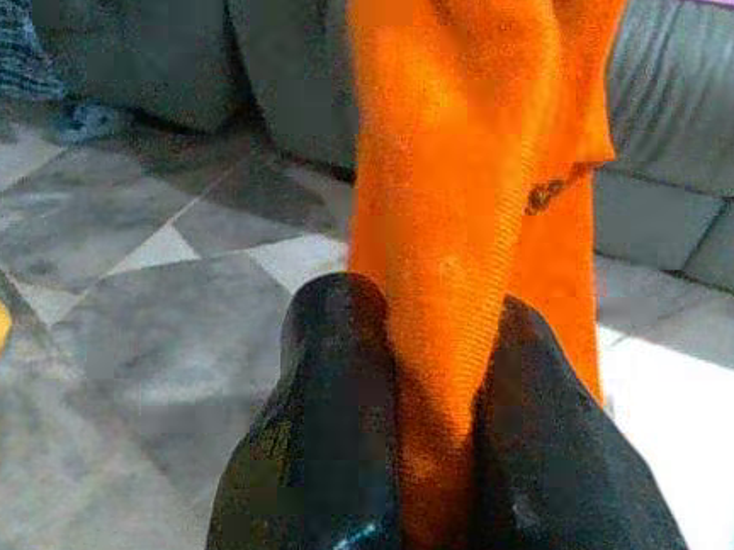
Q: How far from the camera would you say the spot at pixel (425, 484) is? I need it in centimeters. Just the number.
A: 6.5
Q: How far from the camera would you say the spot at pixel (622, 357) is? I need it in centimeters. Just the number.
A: 95.6
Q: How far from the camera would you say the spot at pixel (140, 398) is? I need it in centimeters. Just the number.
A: 88.1
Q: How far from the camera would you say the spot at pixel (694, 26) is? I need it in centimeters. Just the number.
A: 75.4
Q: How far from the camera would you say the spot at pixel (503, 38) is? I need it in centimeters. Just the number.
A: 7.0
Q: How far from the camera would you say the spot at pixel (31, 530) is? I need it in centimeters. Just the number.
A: 77.5
